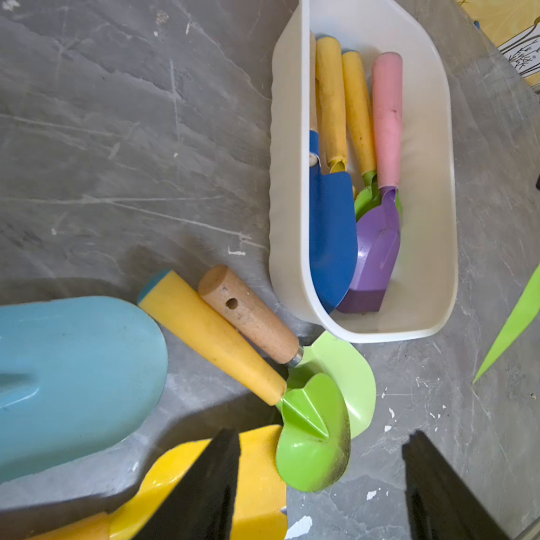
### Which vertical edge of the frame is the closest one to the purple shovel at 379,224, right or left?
right

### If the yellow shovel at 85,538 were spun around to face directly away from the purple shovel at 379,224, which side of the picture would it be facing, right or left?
left

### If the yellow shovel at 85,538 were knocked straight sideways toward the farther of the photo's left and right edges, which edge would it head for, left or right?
right

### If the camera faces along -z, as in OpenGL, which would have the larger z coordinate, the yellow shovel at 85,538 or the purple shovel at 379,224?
the yellow shovel

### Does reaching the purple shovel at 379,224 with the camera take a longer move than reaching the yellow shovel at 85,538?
yes

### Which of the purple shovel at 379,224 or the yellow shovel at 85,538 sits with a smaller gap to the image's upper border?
the purple shovel

